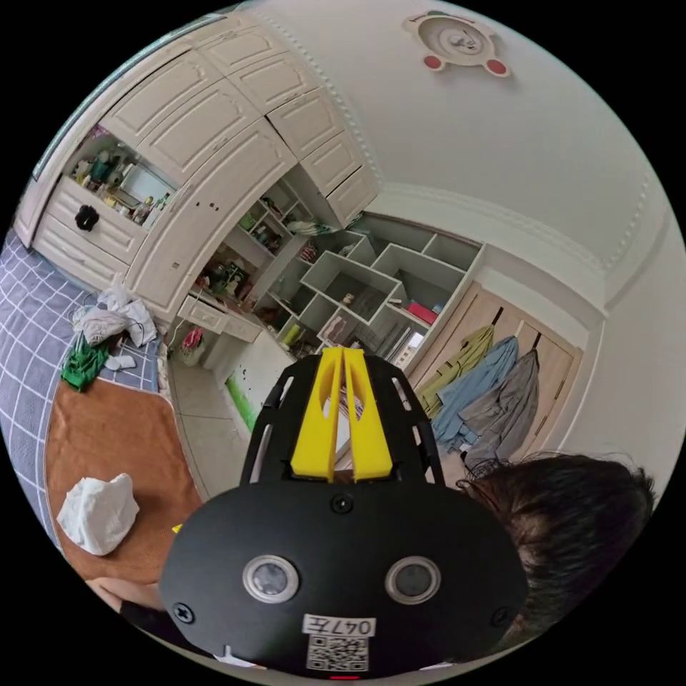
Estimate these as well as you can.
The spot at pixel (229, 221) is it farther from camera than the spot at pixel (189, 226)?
yes
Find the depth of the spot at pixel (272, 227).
~3.09 m
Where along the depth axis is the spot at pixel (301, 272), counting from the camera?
~3.65 m
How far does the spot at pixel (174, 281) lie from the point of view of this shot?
~1.78 m
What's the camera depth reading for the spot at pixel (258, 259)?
~3.28 m
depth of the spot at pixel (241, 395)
~3.04 m
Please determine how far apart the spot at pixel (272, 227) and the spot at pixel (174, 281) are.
~2.02 m
